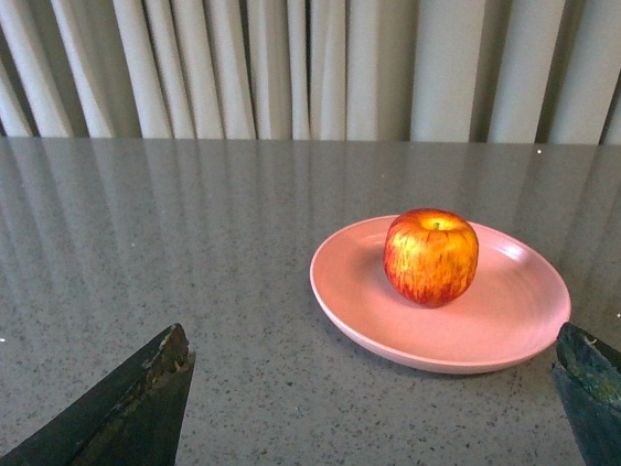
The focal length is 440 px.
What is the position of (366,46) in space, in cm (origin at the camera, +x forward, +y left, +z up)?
(63.1, -8.1, 26.8)

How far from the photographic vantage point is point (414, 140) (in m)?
0.728

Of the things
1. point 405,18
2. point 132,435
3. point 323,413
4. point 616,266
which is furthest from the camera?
point 405,18

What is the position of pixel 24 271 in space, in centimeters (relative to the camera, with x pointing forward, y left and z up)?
(39.4, 25.2, -3.4)

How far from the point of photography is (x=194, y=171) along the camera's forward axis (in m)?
0.604

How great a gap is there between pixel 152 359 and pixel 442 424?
216mm

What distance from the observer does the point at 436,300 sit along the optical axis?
32.4cm

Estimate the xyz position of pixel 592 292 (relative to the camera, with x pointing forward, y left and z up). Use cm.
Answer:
(36.0, -23.8, -5.0)

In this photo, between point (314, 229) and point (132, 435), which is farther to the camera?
point (314, 229)

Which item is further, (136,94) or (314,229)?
(136,94)

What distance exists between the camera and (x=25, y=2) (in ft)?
2.113

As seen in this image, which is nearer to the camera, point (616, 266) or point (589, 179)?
point (616, 266)

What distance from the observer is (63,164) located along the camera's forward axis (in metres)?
0.625

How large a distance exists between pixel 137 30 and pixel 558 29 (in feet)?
1.998

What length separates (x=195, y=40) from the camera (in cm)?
64.6

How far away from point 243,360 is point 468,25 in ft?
1.840

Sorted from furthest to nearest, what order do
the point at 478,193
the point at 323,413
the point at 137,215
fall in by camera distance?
the point at 478,193
the point at 137,215
the point at 323,413

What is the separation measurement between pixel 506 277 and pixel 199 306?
0.832 feet

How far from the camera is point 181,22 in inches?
25.06

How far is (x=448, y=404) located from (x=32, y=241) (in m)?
0.410

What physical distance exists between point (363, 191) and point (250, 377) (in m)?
0.317

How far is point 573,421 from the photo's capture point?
0.295 feet

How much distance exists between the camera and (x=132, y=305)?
350mm
